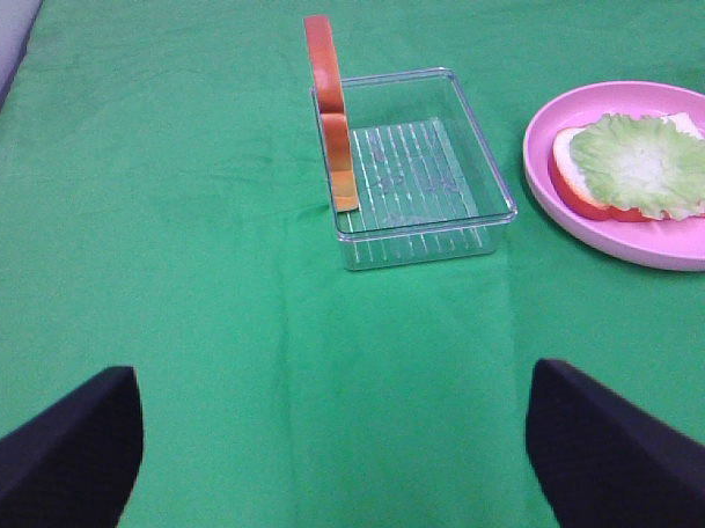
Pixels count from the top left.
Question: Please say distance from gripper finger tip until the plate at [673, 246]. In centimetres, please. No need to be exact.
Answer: ~41 centimetres

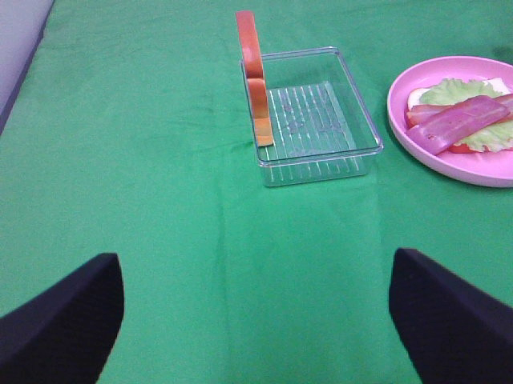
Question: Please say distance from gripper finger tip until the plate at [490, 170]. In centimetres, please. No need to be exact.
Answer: ~41 centimetres

